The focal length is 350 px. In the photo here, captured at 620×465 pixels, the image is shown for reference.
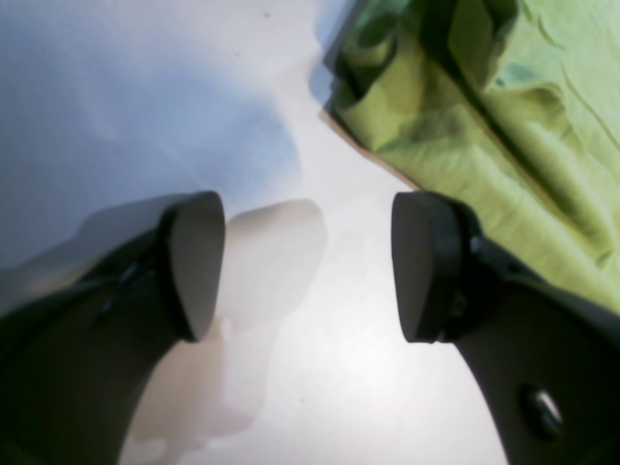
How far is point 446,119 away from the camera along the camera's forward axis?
16.0 cm

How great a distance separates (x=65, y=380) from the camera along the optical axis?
5.9 centimetres

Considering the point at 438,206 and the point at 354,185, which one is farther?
the point at 354,185

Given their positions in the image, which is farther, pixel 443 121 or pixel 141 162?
pixel 443 121

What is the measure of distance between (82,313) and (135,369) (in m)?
0.022

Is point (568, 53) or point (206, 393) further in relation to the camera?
point (568, 53)

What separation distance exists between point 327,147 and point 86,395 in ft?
0.364

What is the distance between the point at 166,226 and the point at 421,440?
17.5cm

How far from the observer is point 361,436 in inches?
6.37

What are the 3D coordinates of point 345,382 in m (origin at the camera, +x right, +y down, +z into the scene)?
(0.016, 0.067, 0.155)

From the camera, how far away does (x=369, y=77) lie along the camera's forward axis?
0.453 ft

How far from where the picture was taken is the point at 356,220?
0.149 meters

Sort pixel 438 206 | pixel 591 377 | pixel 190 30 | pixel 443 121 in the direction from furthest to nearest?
pixel 443 121
pixel 190 30
pixel 438 206
pixel 591 377

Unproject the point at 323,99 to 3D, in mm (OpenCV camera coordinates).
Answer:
(6, -52, 139)

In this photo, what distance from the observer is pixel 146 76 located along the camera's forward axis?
0.359 feet

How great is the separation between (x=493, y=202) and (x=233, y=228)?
117 mm

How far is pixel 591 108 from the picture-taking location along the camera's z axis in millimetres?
213

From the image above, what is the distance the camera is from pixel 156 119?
0.112 metres

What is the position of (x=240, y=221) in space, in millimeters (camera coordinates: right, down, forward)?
(-25, -4, 128)

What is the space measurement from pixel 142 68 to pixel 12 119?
37mm

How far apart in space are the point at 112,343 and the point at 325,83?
0.116m

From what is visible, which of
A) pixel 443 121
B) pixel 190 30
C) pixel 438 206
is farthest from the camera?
pixel 443 121

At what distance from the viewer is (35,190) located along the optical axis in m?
0.099
